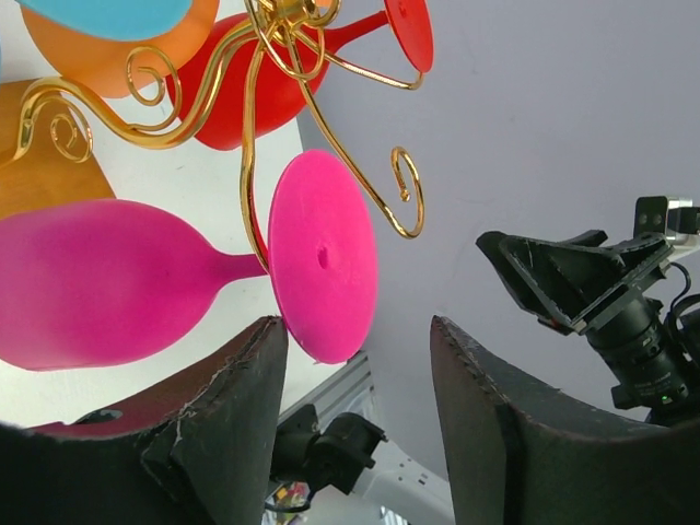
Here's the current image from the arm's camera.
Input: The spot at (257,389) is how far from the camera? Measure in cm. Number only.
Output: 10.9
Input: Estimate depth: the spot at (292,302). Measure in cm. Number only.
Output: 15.1
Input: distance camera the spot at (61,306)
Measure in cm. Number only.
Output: 19.4
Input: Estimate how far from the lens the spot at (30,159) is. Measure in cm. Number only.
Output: 40.3
